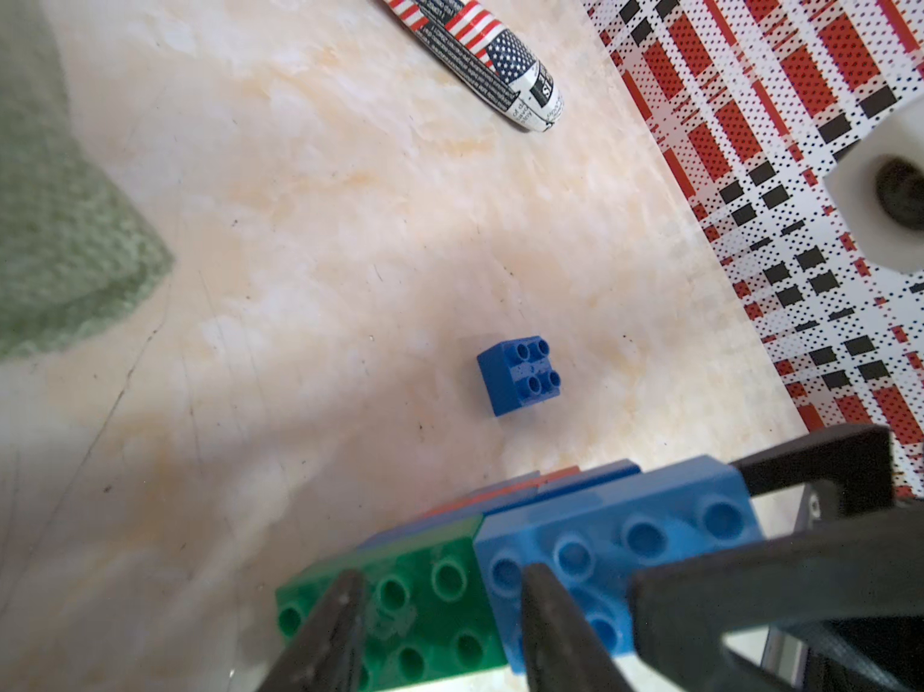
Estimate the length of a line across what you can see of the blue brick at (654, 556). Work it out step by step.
Physical span ≈ 6.0 cm
Opposite edges: (490, 601), (758, 528)
Span in pixels = √((758 − 490)² + (601 − 528)²) = 278 px
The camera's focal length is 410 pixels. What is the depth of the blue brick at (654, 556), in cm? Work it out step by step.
Distance = focal length × physical span / span in pixels = 410 × 6.0 / 278 = 8.8 cm
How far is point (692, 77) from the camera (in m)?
0.491
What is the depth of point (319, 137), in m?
0.197
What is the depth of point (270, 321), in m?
0.156
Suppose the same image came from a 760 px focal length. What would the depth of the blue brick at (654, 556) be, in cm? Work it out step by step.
Distance = focal length × physical span / span in pixels = 760 × 6.0 / 278 = 16.4 cm
